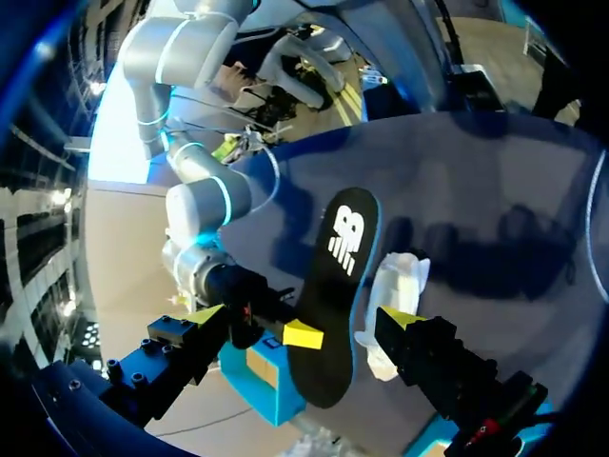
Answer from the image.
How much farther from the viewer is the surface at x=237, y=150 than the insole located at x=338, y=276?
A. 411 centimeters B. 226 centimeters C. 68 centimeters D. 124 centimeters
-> D.
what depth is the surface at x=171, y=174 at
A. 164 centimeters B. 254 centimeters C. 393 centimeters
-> A.
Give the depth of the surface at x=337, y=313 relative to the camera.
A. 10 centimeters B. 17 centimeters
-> B.
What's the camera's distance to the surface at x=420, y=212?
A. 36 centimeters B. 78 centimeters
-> A.
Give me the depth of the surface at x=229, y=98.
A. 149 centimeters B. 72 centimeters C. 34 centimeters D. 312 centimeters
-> A.
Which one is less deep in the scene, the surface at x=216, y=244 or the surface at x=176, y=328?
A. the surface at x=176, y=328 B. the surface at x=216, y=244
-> A.
